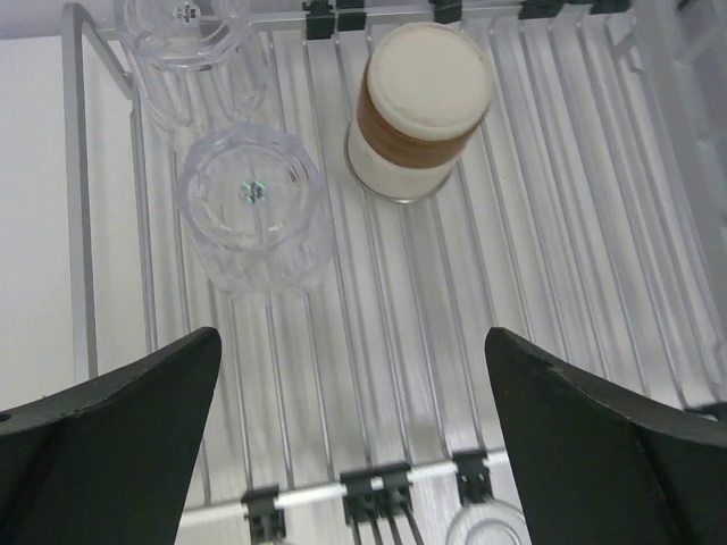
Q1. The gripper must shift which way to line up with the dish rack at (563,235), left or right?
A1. Right.

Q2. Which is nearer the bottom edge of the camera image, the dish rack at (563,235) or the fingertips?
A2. The fingertips.

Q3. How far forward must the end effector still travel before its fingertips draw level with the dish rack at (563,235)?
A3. 17.0cm.

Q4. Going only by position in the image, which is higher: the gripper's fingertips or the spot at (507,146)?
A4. The spot at (507,146).

